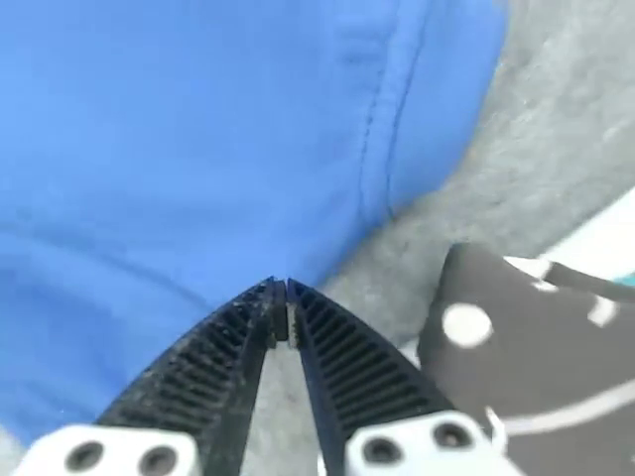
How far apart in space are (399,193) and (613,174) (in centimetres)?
7.1

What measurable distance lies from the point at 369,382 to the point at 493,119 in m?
0.095

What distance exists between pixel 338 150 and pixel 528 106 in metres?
0.061

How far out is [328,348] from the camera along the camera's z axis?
104mm

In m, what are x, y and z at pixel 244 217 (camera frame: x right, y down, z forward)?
(-0.027, -0.007, 0.150)

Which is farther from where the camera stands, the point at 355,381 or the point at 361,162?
the point at 361,162

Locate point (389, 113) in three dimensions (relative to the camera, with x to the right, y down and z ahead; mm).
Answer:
(20, -39, 139)

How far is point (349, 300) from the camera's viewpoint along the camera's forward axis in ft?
0.535

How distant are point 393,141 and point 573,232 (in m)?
0.070

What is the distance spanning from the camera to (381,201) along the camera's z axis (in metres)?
0.149

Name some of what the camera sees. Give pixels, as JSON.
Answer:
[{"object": "blue shirt", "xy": [180, 130]}, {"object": "folded black shirt", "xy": [536, 358]}]

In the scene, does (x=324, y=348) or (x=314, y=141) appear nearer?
(x=324, y=348)

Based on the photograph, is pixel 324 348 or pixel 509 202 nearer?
pixel 324 348

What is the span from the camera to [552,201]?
152 mm

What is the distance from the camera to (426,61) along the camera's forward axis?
134 mm

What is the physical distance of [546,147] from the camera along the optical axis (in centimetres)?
14.6

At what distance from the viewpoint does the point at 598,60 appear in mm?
137

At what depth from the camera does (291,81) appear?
0.453 ft
